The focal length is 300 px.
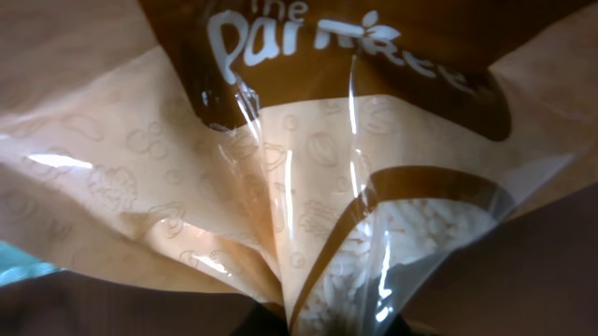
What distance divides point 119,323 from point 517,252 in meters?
0.327

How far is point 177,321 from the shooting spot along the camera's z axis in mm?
248

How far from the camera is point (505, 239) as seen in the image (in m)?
0.236

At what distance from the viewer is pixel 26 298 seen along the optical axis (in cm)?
24.1

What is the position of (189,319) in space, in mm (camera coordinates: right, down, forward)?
(-92, 124, 247)

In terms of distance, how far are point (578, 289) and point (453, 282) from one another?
10.3 cm

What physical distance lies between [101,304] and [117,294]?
0.054ft

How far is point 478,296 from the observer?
0.798 feet

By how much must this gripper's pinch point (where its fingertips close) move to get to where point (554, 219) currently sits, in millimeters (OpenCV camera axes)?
(198, 6, 138)

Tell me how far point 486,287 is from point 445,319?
1.67 inches

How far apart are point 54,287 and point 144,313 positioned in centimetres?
7.3

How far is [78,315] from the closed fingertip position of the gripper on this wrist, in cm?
25.0

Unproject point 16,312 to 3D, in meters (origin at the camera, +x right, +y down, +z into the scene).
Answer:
(-0.230, 0.116, 0.243)

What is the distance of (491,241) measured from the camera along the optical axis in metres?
0.237

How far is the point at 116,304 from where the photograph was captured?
244mm

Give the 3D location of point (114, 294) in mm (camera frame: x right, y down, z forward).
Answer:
(-151, 101, 242)

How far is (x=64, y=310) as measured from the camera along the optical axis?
244 millimetres

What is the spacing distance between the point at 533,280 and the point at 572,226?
5.2 cm

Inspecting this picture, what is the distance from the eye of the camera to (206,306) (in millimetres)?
245

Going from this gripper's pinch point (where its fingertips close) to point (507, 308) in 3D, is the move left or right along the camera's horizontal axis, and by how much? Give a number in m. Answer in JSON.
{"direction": "right", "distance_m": 0.170}

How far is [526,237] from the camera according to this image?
0.236 meters
